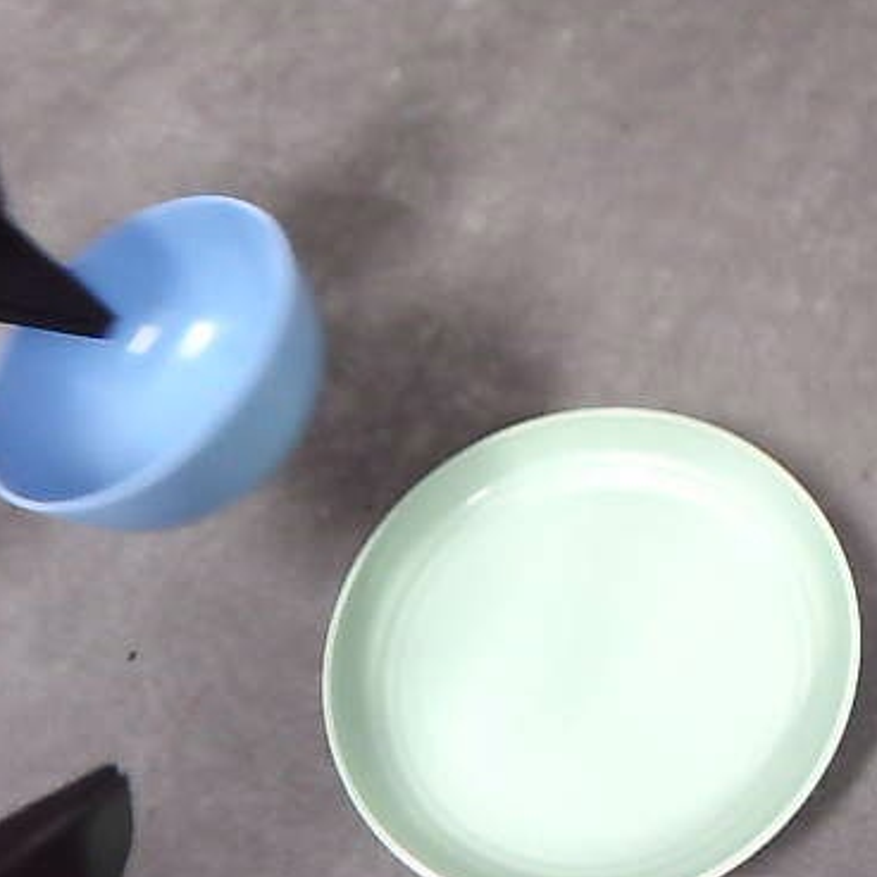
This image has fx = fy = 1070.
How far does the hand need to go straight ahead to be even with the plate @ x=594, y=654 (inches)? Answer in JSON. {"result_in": 10.5}
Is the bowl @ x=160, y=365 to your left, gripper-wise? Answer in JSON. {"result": true}
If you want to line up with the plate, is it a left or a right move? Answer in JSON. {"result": "right"}
